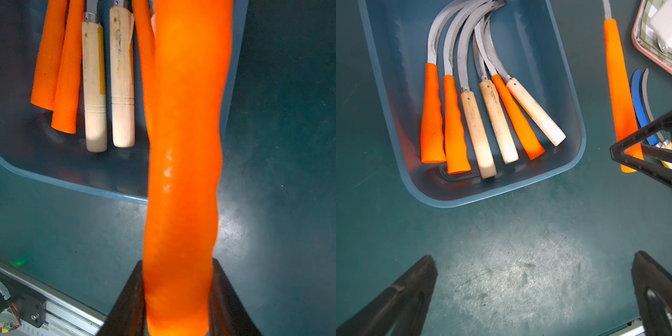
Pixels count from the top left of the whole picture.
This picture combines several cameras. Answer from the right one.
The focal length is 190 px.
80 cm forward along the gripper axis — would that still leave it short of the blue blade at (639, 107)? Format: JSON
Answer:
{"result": false}
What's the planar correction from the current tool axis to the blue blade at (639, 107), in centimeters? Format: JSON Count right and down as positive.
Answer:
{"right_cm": 24.2, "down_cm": -0.6}
